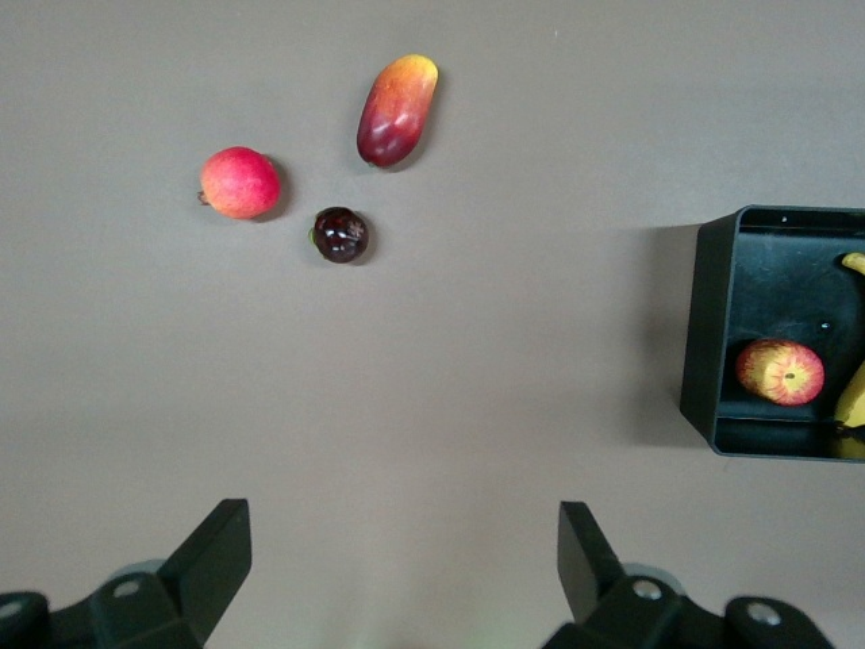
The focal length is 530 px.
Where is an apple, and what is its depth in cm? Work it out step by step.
Location: (779, 371)
Endpoints: (779, 340), (779, 403)
Size in the image = 403 - 340 = 63 px
True size ≈ 6.5 cm
Distance = focal length * true size / size in the image = 530 * 6.5 / 63 = 54.7 cm
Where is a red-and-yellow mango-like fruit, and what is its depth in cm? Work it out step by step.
Location: (400, 93)
Endpoints: (378, 165), (414, 54)
Size in the image = sqrt((414 - 378)^2 + (165 - 54)^2) = 117 px
True size ≈ 11.6 cm
Distance = focal length * true size / size in the image = 530 * 11.6 / 117 = 52.5 cm
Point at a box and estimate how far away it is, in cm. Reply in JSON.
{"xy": [771, 276], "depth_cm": 57.9}
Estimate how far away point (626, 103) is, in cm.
56.7
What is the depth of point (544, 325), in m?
0.604
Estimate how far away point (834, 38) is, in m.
0.547
